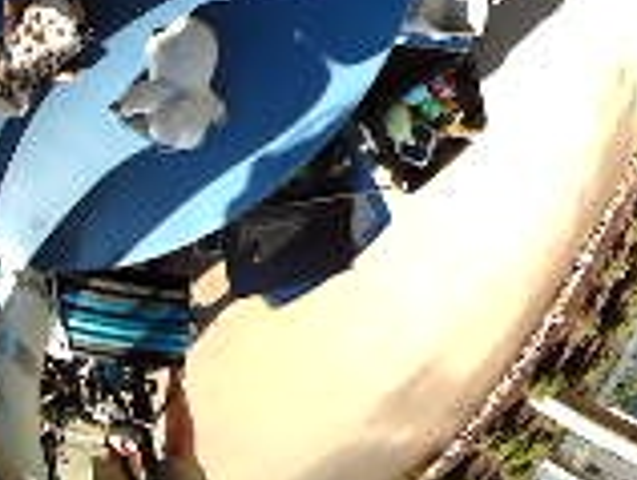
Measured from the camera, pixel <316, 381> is 192.3 cm away.
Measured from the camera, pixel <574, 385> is 391.0 cm away.
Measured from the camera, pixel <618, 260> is 346.1 cm away.
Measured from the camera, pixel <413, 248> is 174.9 cm away.
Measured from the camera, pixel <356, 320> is 181.8 cm away.
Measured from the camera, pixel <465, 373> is 281.0 cm away.
